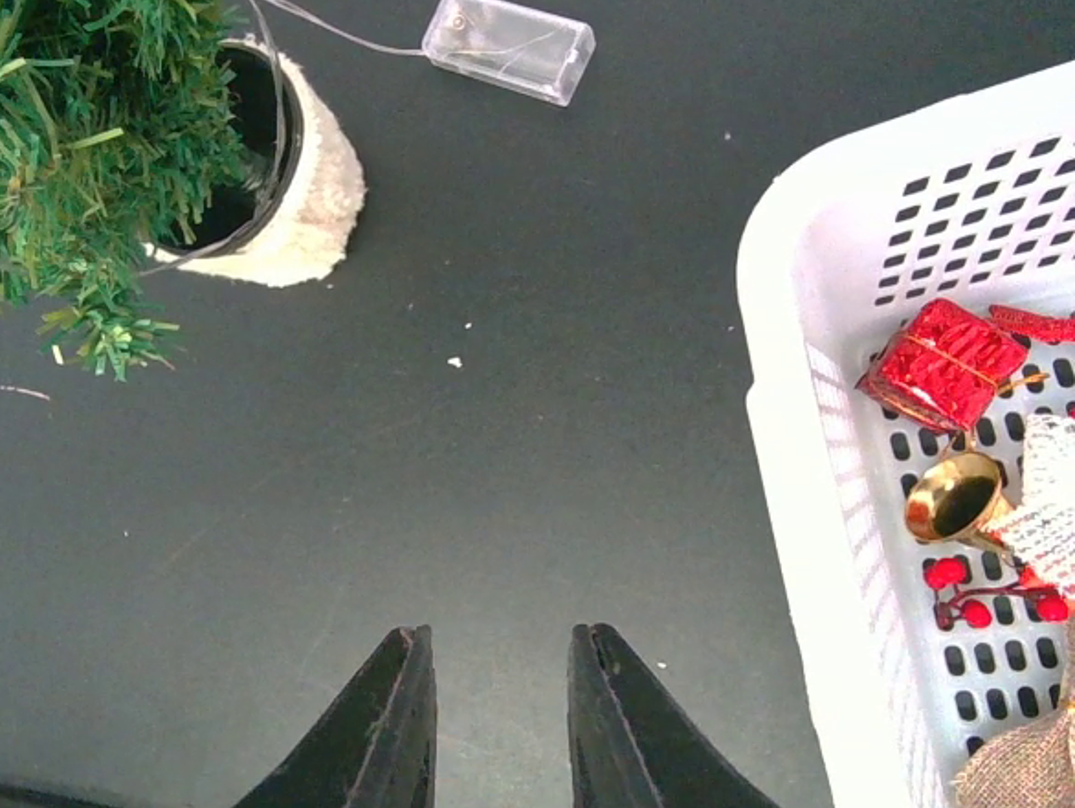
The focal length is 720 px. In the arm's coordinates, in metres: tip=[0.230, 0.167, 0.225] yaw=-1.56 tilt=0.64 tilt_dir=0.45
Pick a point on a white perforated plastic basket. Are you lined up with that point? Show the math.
White perforated plastic basket: at (947, 201)
Where the gripper would land, going straight down: (654, 549)
Offset right in the picture ≈ 0.095 m
Offset up in the picture ≈ 0.107 m
Picture right, in the arm's axes = (cos(yaw), sin(yaw)) = (cos(-1.56), sin(-1.56)) = (0.011, -1.000)
Picture up, in the arm's axes = (-sin(yaw), cos(yaw)) = (1.000, 0.011)
Move = offset right × picture right + offset up × picture up = 0.095 × (0.011, -1.000) + 0.107 × (1.000, 0.011) = (0.108, -0.094) m
Goal = tip + move = (0.230, 0.167) + (0.108, -0.094) = (0.338, 0.073) m
Length of the move = √(0.108² + (-0.094)²) = 0.143 m
Lined up (within 0.02 m)? 0.143 ≥ 0.02, so no
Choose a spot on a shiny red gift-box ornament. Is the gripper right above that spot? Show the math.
Shiny red gift-box ornament: at (942, 370)
Where the gripper would land, going straight down: (654, 549)
Offset right in the picture ≈ 0.100 m
Offset up in the picture ≈ 0.064 m
Picture right, in the arm's axes = (cos(yaw), sin(yaw)) = (cos(-1.56), sin(-1.56)) = (0.011, -1.000)
Picture up, in the arm's axes = (-sin(yaw), cos(yaw)) = (1.000, 0.011)
Move = offset right × picture right + offset up × picture up = 0.100 × (0.011, -1.000) + 0.064 × (1.000, 0.011) = (0.065, -0.099) m
Goal = tip + move = (0.230, 0.167) + (0.065, -0.099) = (0.295, 0.068) m
Length of the move = √(0.065² + (-0.099)²) = 0.118 m
Lined up (within 0.02 m)? 0.118 ≥ 0.02, so no
